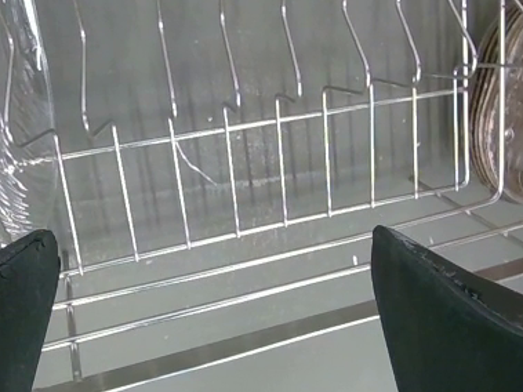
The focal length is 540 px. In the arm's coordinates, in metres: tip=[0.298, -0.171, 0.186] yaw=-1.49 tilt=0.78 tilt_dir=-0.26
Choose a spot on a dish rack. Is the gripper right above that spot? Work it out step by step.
Dish rack: pixel (264, 11)
Going straight down, the gripper lands at: (123, 165)
Error right in the image ≈ 0.083 m
Error up in the image ≈ 0.089 m
Image right, in the arm's axes = (cos(yaw), sin(yaw)) = (cos(-1.49), sin(-1.49)) = (0.081, -0.997)
Image up, in the arm's axes = (-sin(yaw), cos(yaw)) = (0.997, 0.081)
Move = error right × image right + error up × image up = 0.083 × (0.081, -0.997) + 0.089 × (0.997, 0.081) = (0.095, -0.076) m
Goal = tip + move = (0.298, -0.171) + (0.095, -0.076) = (0.393, -0.247) m
Length of the move = √(0.095² + (-0.076)²) = 0.122 m
Lined up (within 0.02 m)? 0.122 ≥ 0.02, so no
